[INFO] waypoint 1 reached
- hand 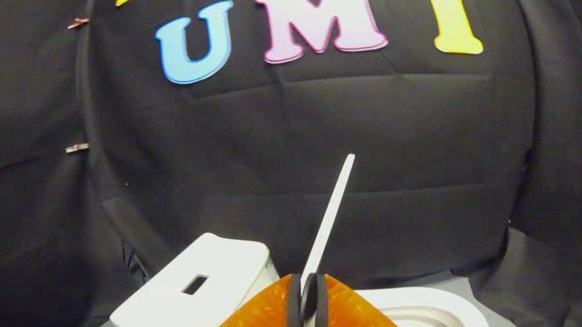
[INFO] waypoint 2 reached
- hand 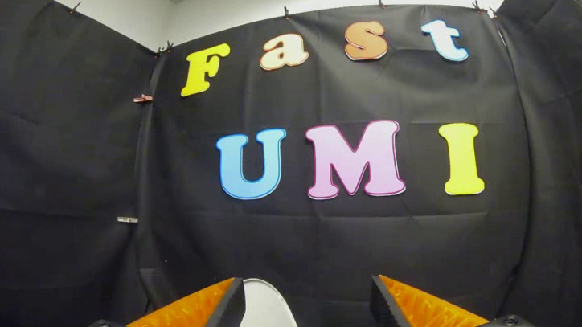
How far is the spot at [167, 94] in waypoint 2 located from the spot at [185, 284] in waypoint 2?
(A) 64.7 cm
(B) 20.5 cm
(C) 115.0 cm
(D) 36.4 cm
C
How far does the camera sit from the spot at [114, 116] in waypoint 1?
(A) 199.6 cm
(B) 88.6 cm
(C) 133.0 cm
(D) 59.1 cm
B
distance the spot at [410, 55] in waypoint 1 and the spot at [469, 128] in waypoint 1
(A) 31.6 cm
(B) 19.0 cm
A
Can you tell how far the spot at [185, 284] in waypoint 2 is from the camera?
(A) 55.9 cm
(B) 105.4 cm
B
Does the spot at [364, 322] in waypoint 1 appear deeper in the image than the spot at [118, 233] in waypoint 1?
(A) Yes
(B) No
B
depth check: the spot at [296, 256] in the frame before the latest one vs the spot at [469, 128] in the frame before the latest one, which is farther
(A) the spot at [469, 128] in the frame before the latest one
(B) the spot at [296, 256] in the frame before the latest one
B
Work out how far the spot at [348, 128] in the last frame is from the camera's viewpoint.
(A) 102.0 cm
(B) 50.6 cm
A
